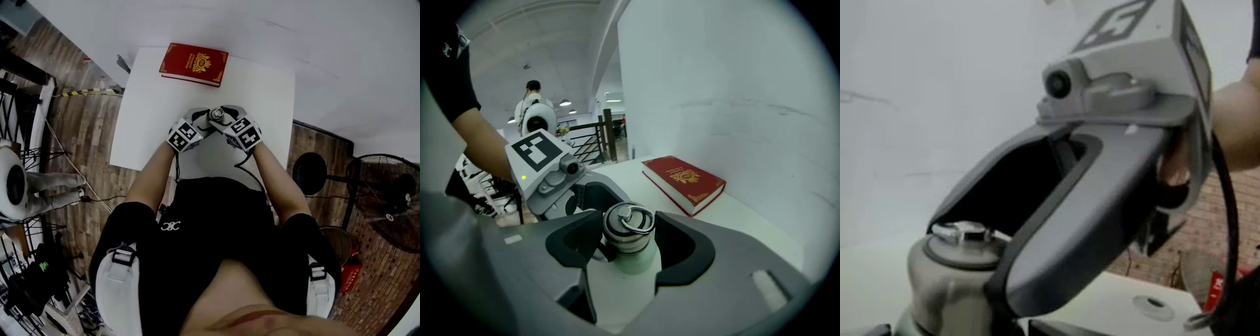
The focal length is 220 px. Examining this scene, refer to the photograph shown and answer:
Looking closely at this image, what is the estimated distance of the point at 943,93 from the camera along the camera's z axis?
0.541m

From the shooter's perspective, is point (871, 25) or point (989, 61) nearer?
point (871, 25)

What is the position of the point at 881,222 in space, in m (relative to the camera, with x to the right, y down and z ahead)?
(-0.334, 0.104, 0.352)

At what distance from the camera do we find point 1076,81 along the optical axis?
0.138 meters

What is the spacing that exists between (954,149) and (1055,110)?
51.8 cm

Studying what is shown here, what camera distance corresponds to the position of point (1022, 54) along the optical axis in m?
1.073

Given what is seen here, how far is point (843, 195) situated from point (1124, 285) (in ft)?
1.795

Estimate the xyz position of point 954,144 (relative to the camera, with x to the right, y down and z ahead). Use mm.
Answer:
(-260, -73, 595)

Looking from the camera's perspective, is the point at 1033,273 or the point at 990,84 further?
the point at 990,84

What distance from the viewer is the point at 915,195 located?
17.81 inches

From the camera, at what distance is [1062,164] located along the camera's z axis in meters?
0.147

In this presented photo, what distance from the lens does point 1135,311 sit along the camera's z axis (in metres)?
0.318

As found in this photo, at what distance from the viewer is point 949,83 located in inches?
22.22

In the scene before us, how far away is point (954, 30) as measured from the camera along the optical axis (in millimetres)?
571

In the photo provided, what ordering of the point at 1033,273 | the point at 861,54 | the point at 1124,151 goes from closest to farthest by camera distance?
the point at 1033,273
the point at 1124,151
the point at 861,54

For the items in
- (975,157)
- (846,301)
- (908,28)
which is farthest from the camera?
(975,157)

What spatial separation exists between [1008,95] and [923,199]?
61.2cm

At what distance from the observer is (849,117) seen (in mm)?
285

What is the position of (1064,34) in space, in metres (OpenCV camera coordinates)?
(0.153, -0.910, 1.563)

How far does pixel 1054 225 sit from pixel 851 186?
1.323 feet

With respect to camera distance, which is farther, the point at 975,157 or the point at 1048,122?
the point at 975,157

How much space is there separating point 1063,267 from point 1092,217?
1.8 cm
